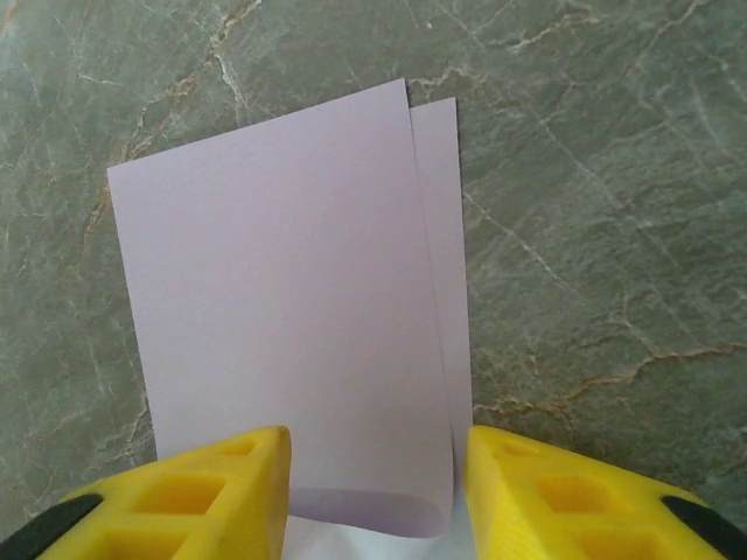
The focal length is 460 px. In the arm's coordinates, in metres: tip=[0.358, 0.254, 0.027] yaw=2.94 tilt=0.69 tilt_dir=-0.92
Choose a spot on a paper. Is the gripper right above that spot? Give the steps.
Paper: pixel (273, 242)
Going straight down, the gripper lands at: (404, 431)
Error right in the picture ≈ -0.037 m
Error up in the picture ≈ 0.043 m
Picture right, in the arm's axes = (cos(yaw), sin(yaw)) = (cos(2.94), sin(2.94)) = (-0.980, 0.200)
Picture up, in the arm's axes = (-sin(yaw), cos(yaw)) = (-0.200, -0.980)
Move = error right × picture right + error up × picture up = -0.037 × (-0.980, 0.200) + 0.043 × (-0.200, -0.980) = (0.028, -0.050) m
Goal = tip + move = (0.358, 0.254) + (0.028, -0.050) = (0.386, 0.204) m
Distance to move = √(0.028² + (-0.050)²) = 0.057 m
Lined up (within 0.02 m)? 0.057 ≥ 0.02, so no
